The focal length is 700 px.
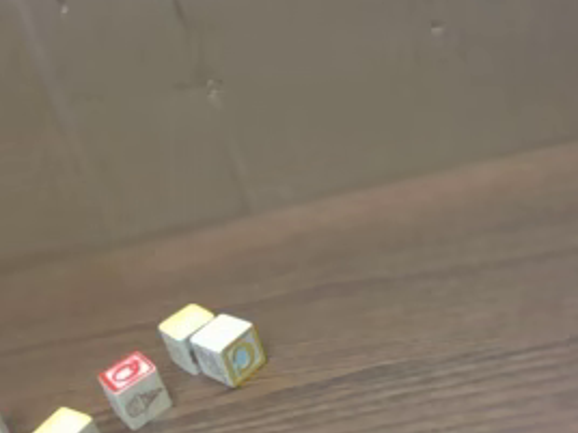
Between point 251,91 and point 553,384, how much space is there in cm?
35.8

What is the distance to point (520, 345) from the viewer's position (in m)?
0.391

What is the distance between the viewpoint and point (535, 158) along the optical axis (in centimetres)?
58.8

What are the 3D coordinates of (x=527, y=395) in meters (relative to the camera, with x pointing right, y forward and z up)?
(0.117, 0.357, -0.089)

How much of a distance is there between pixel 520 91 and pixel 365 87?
0.404 ft

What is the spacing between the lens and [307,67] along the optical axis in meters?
0.598

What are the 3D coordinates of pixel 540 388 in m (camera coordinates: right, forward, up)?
(0.124, 0.359, -0.086)

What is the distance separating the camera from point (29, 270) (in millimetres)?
701

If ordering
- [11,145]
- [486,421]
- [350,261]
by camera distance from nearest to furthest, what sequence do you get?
1. [486,421]
2. [350,261]
3. [11,145]

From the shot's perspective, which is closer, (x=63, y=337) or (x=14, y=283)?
(x=63, y=337)

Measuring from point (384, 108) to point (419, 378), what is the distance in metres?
0.282

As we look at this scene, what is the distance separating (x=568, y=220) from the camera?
490mm

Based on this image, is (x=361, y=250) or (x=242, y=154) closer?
(x=361, y=250)

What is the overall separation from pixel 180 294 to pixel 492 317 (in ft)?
0.812

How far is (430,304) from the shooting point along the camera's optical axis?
45.0cm

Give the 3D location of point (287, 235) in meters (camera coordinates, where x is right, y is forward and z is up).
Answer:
(-0.002, 0.594, -0.017)

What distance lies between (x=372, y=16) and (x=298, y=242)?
7.52 inches

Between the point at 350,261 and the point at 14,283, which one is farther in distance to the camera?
the point at 14,283

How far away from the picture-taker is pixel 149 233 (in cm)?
68.5

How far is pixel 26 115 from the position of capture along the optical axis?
64.4cm

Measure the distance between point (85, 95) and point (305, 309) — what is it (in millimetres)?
301

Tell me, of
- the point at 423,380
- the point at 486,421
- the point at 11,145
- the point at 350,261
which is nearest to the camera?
the point at 486,421

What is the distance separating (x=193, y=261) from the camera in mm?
603
